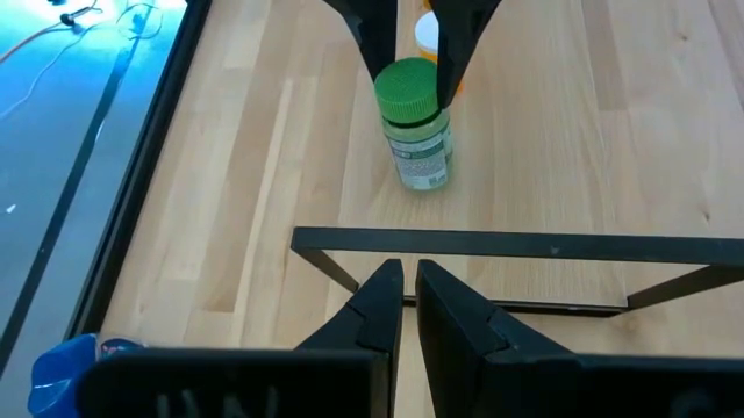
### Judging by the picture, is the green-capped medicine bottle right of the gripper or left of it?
right

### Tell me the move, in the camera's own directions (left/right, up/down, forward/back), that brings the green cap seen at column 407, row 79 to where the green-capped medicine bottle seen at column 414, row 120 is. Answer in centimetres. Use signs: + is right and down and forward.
+0.5, +2.5, +0.4

